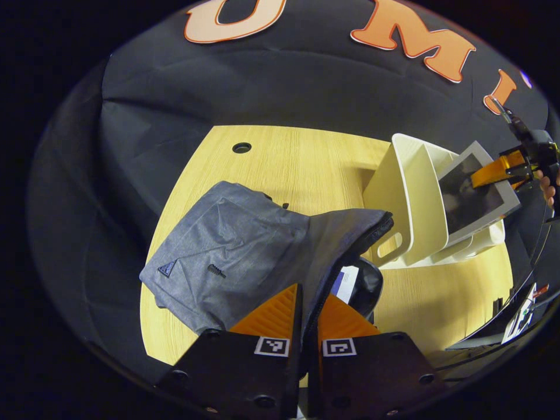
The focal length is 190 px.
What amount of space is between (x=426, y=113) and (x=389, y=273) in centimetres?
60.6

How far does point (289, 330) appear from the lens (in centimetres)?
7.7

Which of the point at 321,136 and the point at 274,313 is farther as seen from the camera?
the point at 321,136

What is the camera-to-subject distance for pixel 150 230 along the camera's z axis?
0.607m

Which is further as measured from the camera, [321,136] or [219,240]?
[321,136]

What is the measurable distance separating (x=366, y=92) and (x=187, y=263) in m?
0.660

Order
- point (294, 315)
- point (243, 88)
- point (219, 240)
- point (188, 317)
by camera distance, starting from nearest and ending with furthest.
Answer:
1. point (294, 315)
2. point (188, 317)
3. point (219, 240)
4. point (243, 88)

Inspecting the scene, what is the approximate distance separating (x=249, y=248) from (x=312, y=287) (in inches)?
9.00

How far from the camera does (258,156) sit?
51.2cm

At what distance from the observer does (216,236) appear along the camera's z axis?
0.330 m

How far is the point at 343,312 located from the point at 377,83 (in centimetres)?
60.2

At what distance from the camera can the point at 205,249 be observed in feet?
1.032

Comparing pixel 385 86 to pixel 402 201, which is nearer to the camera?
pixel 402 201

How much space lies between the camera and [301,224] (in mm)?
343

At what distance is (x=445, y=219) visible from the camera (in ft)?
0.726

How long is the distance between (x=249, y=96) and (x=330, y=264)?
1.893 feet

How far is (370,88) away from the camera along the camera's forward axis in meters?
0.386

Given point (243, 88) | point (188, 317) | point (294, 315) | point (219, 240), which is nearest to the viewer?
point (294, 315)

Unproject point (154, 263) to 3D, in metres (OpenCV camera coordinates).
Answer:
(-0.246, 0.112, 0.286)

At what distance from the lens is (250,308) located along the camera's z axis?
26.0 cm

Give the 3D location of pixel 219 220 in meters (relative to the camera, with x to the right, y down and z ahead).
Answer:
(-0.118, 0.023, 0.347)

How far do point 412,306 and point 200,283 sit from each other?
42.7 centimetres

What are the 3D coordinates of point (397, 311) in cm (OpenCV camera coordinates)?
(23.2, 23.6, 27.0)
